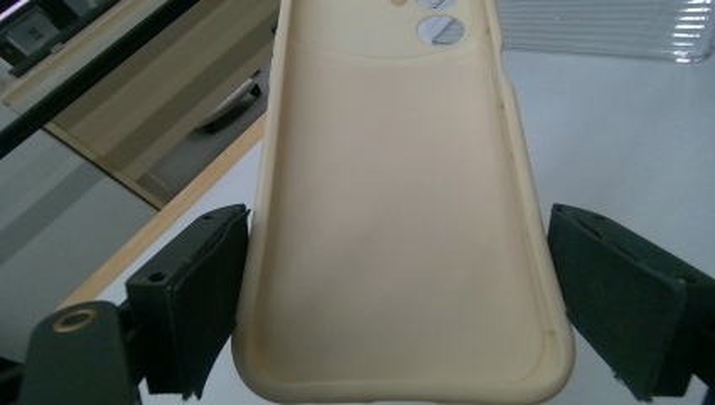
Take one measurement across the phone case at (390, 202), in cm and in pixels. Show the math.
Physical size ≈ 7.3 cm
Endpoints: (255, 202), (537, 202)
Apparent size = 537 - 255 = 282 px
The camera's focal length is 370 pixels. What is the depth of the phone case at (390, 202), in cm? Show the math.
Depth = focal length × physical size / apparent size = 370 × 7.3 / 282 = 9.6 cm
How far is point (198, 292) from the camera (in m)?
0.067
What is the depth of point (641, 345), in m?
0.066
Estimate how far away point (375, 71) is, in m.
0.131
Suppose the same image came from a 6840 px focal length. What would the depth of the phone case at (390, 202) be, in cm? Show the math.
Depth = focal length × physical size / apparent size = 6840 × 7.3 / 282 = 177.1 cm
